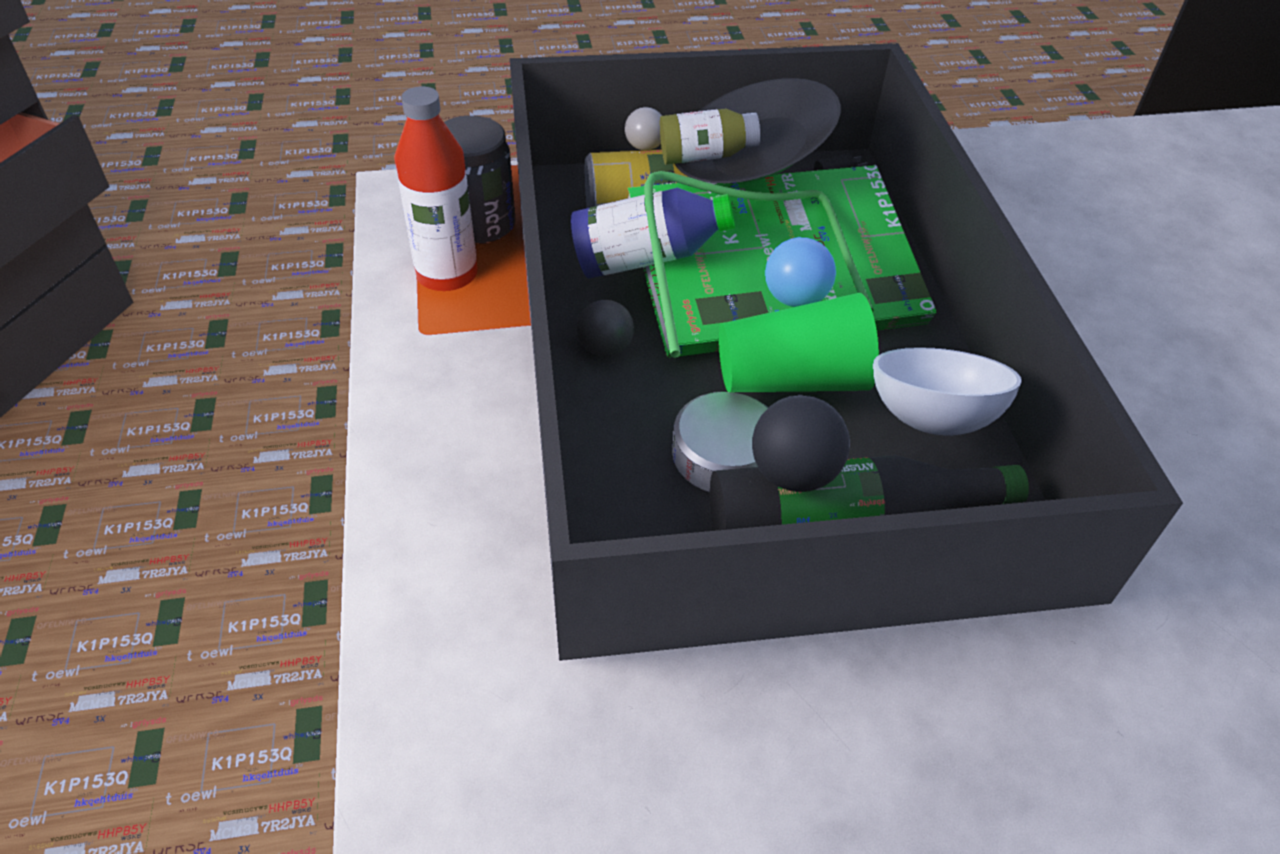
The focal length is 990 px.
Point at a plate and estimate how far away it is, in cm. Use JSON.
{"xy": [782, 131], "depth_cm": 93.7}
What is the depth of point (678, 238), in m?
0.83
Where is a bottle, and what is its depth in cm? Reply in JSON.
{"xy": [861, 492], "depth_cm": 70.2}
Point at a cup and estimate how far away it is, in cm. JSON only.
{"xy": [802, 348], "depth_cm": 76.5}
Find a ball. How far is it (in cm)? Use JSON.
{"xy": [644, 128], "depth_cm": 93.9}
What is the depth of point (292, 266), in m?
2.25
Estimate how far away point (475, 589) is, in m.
0.71
